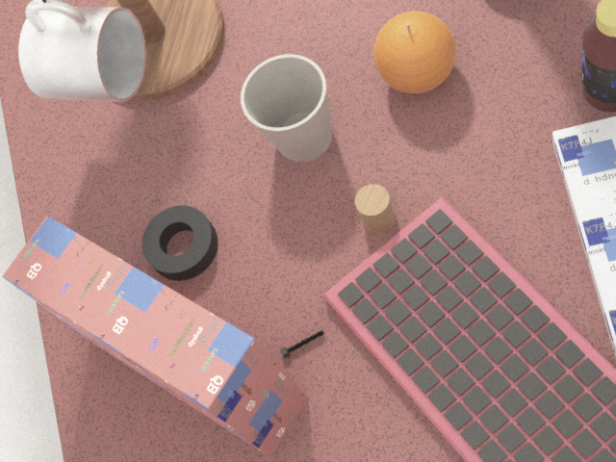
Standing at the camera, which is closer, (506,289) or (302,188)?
(506,289)

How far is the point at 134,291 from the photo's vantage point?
725mm

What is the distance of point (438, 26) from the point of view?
87.5 centimetres

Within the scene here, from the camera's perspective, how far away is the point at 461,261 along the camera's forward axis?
832 millimetres

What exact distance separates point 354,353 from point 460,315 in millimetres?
92

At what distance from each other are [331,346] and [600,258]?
0.738ft

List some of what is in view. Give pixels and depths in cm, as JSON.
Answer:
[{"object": "bolt", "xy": [302, 343], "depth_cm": 84.3}, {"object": "cup", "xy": [287, 104], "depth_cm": 92.3}]

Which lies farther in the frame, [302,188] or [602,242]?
[302,188]

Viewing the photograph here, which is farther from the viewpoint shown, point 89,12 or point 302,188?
point 302,188

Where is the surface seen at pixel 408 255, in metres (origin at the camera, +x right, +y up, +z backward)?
(0.082, -0.020, -0.841)

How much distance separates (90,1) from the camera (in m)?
1.054

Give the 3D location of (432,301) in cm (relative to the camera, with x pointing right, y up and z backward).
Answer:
(10.0, -5.6, -82.0)

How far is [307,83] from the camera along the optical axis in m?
0.896

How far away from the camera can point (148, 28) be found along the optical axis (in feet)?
3.197

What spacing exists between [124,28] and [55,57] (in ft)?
0.252

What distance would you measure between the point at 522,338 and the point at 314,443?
0.183 metres

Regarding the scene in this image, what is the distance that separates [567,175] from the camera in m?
0.835

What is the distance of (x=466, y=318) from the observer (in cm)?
80.9
